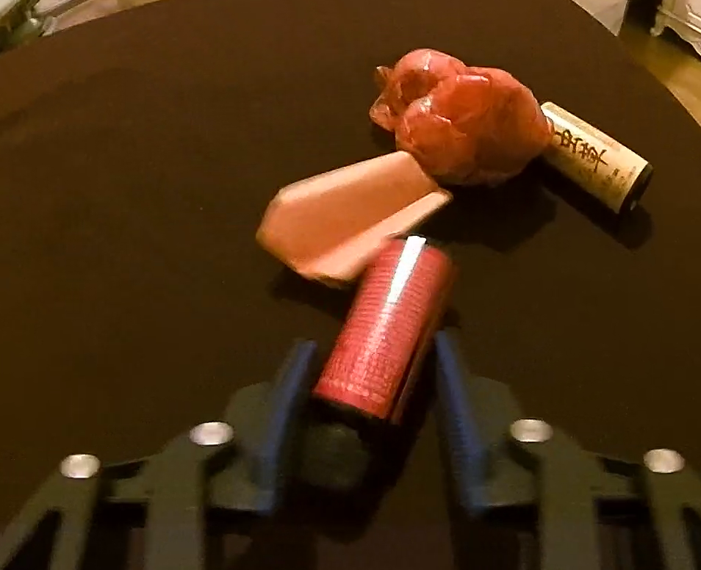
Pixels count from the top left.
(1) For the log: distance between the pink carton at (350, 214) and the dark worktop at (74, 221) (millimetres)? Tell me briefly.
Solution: The distance is about 121 mm.
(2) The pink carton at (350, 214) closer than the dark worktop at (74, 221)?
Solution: yes
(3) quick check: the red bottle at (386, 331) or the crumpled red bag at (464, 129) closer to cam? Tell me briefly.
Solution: The red bottle, by the look of it.
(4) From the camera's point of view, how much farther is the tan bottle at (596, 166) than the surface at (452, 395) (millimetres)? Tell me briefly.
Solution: Looks like 50 mm.
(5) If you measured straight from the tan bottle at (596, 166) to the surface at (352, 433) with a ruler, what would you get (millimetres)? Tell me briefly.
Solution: Approximately 123 mm.
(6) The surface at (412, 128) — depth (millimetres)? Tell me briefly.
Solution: Around 143 mm.
